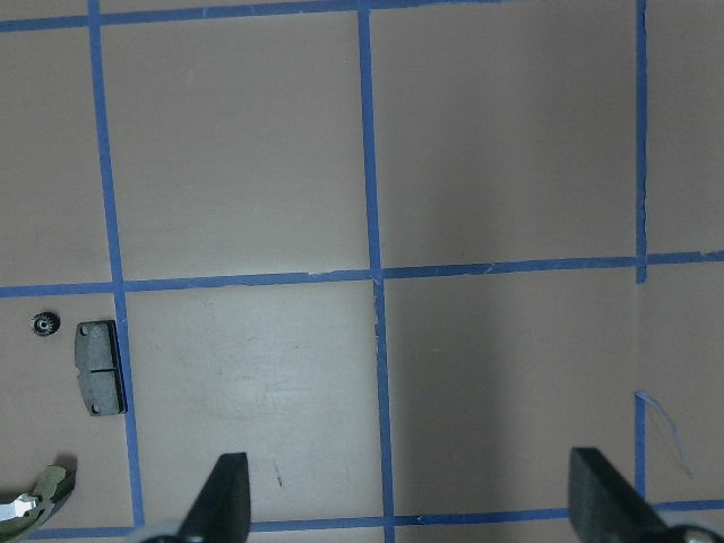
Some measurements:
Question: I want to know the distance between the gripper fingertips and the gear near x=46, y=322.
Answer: 44.7 centimeters.

